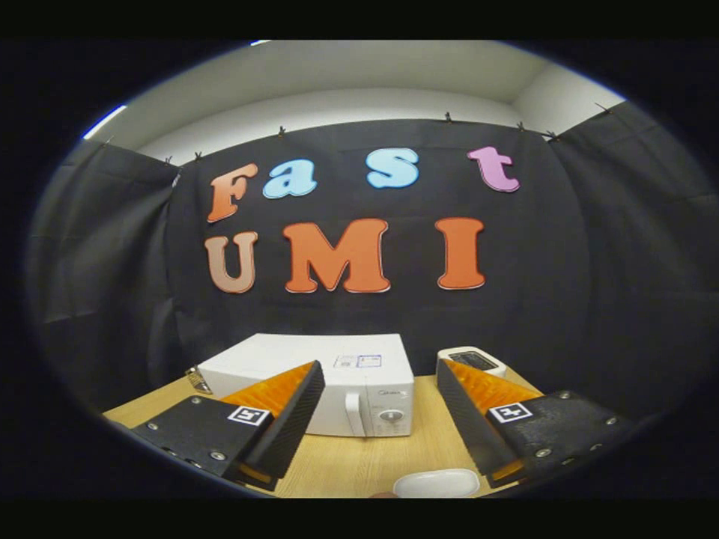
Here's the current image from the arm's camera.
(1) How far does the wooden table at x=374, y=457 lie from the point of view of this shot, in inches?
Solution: 13.6 inches or so.
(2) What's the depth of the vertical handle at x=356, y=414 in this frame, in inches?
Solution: Roughly 13.5 inches.
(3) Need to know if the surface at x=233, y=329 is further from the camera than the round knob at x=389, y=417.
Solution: Yes.
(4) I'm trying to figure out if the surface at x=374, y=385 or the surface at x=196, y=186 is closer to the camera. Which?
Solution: Looks like the surface at x=374, y=385.
